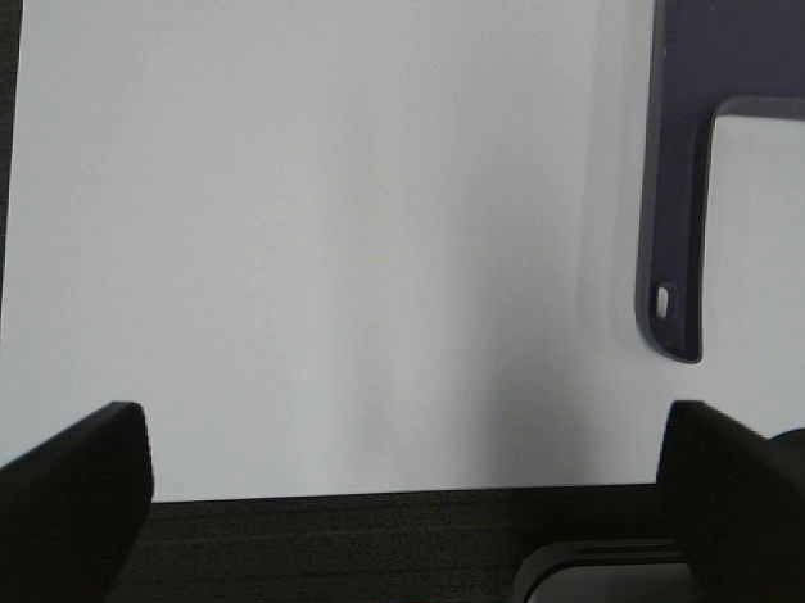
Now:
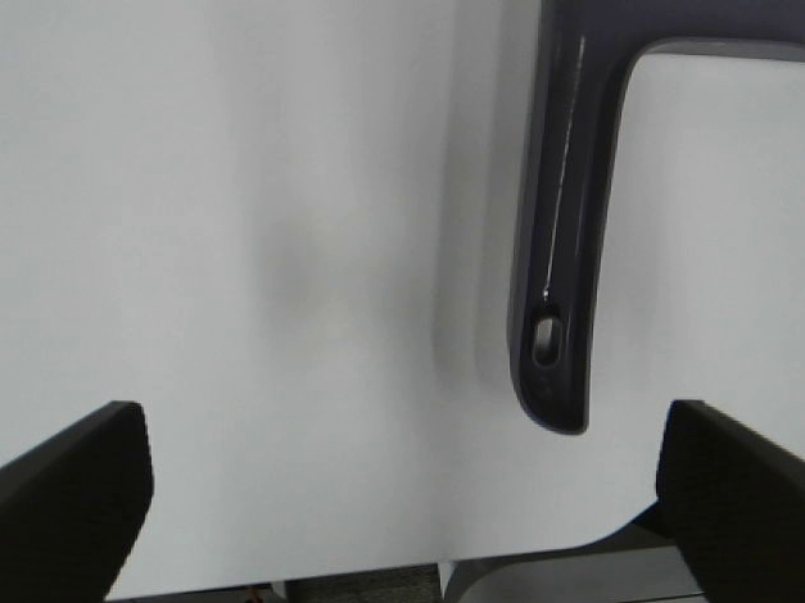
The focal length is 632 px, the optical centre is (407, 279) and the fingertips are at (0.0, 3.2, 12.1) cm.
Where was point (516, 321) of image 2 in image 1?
[643, 291]
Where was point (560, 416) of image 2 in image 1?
[679, 351]
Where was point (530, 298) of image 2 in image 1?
[653, 274]
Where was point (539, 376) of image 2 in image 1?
[662, 326]
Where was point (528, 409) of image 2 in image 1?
[655, 347]
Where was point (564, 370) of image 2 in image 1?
[680, 320]
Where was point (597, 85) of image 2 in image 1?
[692, 126]
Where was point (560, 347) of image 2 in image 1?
[677, 307]
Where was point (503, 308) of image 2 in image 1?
[631, 288]
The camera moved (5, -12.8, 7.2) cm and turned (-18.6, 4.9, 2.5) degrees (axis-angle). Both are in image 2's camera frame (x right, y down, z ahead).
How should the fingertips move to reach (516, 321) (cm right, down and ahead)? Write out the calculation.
Match in image 1: (643, 291)
Lens distortion: small
Corrected for the turn = (643, 291) rotated by (18.6, -4.9, -2.5) degrees = (589, 73)
Parallax in y = 73 - 321 = -248 px
Pixels from centre = 73 - 279 = -206 px
Depth = (focal length * move down - pixels from centre * move ahead) / parallax = (632 * (-12.8) - (-206) * 7.2) / (-248) = (-8089.6 - (-1483.2)) / (-248) = -6606.4 / (-248) = 26.6 cm
Right of the camera = (x - centre x) * depth / focal length = (516 - 407) * 26.6 / 632 = 4.6 cm
Down from the camera = (y - centre y) * depth / focal length = (321 - 279) * 26.6 / 632 = 1.8 cm
Offset = (right, down, depth) - fingertips = (4.6, 1.8, 26.6) - (0.0, 3.2, 12.1) = (4.6, -1.4, 14.5) cm
If I closed now, would that point be between the fingertips? no
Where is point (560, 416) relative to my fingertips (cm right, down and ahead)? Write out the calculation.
Match in image 1: (679, 351)
Lens distortion: small
Corrected for the turn = (679, 351) rotated by (18.6, -4.9, -2.5) degrees = (619, 134)
Parallax in y = 134 - 416 = -282 px
Pixels from centre = 134 - 279 = -145 px
Depth = (focal length * move down - pixels from centre * move ahead) / parallax = (632 * (-12.8) - (-145) * 7.2) / (-282) = (-8089.6 - (-1044)) / (-282) = -7045.6 / (-282) = 25.0 cm
Right of the camera = (x - centre x) * depth / focal length = (560 - 407) * 25.0 / 632 = 6.1 cm
Down from the camera = (y - centre y) * depth / focal length = (416 - 279) * 25.0 / 632 = 5.4 cm
Offset = (right, down, depth) - fingertips = (6.1, 5.4, 25.0) - (0.0, 3.2, 12.1) = (6.1, 2.2, 12.9) cm
If I closed now, would that point be between the fingertips? no
